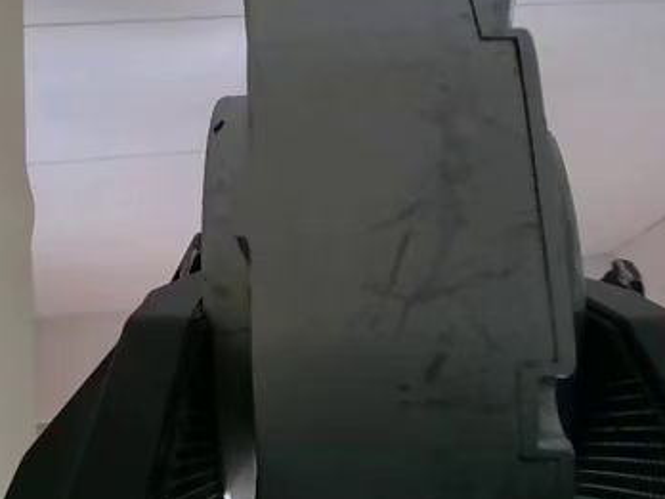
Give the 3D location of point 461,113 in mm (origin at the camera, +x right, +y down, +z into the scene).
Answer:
(14, -15, 86)

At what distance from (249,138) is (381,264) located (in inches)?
0.81

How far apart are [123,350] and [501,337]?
0.038m

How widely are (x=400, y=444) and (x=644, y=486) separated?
23 millimetres

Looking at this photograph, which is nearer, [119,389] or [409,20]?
[119,389]

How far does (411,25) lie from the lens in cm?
9.1

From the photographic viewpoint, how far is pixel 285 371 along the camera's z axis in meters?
0.075

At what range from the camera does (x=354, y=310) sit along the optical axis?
0.077 m

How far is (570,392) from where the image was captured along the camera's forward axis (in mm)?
87

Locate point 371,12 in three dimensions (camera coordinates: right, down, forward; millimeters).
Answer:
(5, -29, 92)

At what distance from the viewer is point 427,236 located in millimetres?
79

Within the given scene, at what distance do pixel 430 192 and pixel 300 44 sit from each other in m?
0.025

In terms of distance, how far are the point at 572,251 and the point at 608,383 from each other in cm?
1.4

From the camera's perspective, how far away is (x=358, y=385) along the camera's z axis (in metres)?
0.075

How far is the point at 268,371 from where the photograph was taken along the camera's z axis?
2.93 inches

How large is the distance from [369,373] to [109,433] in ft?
0.083

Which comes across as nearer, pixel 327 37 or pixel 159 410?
pixel 159 410

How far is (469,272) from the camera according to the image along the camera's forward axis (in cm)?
7.8

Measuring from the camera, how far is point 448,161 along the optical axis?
8.3cm

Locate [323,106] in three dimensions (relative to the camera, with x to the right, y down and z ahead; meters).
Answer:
(-0.001, -0.016, 0.085)
